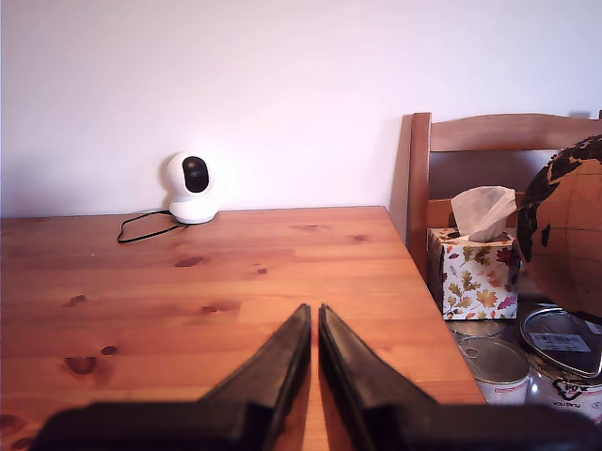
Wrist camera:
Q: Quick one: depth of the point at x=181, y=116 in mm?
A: 730 millimeters
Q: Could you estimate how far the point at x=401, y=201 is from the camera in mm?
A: 799 millimeters
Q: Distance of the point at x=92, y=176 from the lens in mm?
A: 764 millimeters
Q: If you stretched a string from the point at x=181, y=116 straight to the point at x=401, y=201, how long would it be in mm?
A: 421 millimeters
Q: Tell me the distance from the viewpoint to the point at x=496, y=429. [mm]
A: 53 millimeters
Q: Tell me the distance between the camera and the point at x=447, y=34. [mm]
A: 699 millimeters
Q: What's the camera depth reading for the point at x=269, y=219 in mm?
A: 788 millimeters
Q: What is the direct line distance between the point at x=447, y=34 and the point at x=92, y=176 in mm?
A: 651 millimeters
